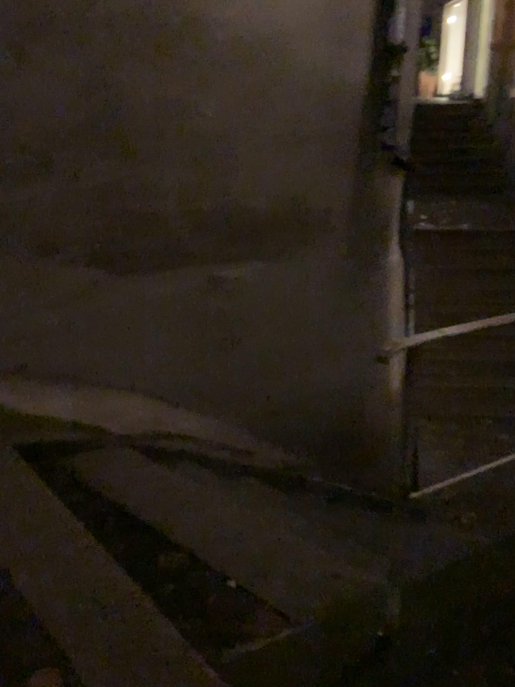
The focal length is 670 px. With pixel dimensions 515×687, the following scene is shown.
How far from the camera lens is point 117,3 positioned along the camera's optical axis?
2.88m

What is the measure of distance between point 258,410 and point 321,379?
0.40 metres

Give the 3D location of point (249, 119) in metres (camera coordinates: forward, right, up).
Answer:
(3.20, -0.04, 1.08)

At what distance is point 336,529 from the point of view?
113 inches

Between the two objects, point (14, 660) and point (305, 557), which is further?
point (305, 557)

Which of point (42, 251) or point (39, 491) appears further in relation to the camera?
point (42, 251)

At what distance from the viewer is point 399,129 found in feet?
11.1

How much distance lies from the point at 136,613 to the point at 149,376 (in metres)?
1.84

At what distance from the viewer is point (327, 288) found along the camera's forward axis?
11.9ft

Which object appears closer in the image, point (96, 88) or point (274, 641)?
point (274, 641)

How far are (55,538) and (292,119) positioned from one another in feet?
7.20

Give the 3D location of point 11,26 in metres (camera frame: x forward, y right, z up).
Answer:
(2.82, -1.04, 1.34)

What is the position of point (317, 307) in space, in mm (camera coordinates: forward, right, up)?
(3663, 331, 199)

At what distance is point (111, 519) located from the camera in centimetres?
242

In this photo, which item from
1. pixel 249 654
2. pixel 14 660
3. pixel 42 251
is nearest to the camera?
pixel 14 660

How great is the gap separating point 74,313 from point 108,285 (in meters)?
0.22

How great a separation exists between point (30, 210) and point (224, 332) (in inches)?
44.7

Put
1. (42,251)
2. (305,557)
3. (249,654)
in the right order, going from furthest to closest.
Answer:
(42,251)
(305,557)
(249,654)

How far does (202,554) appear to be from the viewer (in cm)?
225

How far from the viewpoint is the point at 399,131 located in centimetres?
340

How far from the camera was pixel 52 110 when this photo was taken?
2969 mm

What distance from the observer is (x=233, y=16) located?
3.01 meters

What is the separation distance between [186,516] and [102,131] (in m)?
1.76
